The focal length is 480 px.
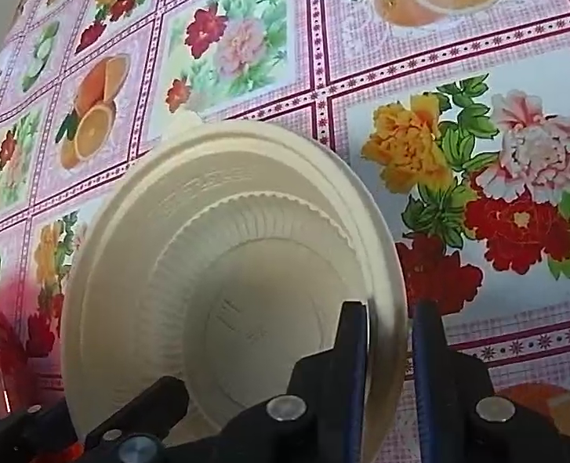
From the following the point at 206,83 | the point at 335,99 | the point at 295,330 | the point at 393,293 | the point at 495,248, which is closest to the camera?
the point at 393,293

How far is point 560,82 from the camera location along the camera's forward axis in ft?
0.505

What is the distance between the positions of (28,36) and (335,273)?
481 millimetres

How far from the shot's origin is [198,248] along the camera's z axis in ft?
0.644

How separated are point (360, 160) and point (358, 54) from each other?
5.5 centimetres

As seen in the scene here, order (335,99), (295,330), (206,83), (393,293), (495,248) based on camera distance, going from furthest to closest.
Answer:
(206,83), (335,99), (295,330), (495,248), (393,293)

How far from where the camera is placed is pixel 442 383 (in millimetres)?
85

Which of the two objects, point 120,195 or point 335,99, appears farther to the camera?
point 335,99

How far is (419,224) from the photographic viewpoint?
0.168 m

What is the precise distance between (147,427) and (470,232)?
0.131 metres

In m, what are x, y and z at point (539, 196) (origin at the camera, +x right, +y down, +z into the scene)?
(0.086, -0.011, 0.147)

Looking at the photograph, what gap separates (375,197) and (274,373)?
0.076 meters

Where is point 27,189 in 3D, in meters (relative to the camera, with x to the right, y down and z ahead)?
(-0.204, -0.029, 0.340)

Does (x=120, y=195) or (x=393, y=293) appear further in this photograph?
(x=120, y=195)

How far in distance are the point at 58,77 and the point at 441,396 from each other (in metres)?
0.403

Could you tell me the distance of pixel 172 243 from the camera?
19.6 cm

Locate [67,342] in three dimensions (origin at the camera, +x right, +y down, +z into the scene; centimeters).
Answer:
(-8.7, 4.4, 17.4)

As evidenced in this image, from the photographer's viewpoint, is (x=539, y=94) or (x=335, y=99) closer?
(x=539, y=94)

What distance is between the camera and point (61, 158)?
32.2 cm

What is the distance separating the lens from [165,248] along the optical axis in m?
0.195

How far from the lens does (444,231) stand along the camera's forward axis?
163 mm

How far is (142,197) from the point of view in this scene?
0.605ft

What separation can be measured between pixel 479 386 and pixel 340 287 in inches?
3.28
